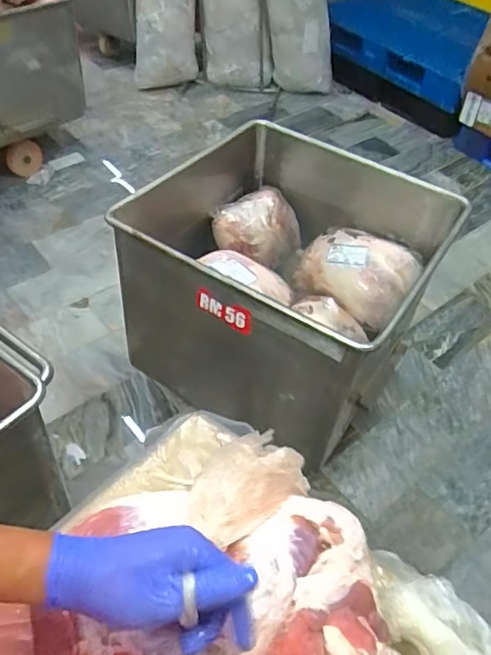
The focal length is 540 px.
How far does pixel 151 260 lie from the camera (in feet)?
3.71

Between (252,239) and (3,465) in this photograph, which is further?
(252,239)

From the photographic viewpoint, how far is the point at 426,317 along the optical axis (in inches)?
73.56

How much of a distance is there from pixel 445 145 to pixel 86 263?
1.68 meters

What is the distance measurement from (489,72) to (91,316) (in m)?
1.82

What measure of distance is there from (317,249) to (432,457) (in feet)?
2.17

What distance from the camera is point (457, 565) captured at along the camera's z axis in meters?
1.34

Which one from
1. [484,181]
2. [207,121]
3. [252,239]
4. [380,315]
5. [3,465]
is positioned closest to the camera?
[3,465]

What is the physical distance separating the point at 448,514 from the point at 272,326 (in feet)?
2.62

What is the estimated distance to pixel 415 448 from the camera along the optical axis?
1554mm

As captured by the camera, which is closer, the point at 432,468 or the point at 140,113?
the point at 432,468

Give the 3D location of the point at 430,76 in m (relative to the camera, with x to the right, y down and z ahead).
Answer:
(0.794, -1.075, 2.317)

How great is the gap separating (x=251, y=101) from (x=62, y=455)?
197.4cm

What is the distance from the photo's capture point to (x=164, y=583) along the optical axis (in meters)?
0.37

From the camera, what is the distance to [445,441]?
5.079ft

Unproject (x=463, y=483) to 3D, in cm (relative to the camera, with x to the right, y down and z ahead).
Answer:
(59.1, 42.5, 146.4)

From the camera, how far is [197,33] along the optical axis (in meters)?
2.62

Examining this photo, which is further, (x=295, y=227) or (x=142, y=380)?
(x=142, y=380)

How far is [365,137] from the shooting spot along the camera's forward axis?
2.58m

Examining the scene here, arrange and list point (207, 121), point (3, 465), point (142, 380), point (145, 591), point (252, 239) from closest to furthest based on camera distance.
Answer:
point (145, 591)
point (3, 465)
point (252, 239)
point (142, 380)
point (207, 121)

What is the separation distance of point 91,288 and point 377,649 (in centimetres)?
170.7

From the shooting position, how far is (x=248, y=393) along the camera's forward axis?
1.56 meters

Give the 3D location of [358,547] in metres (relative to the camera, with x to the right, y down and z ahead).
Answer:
(0.107, 0.207, 0.509)
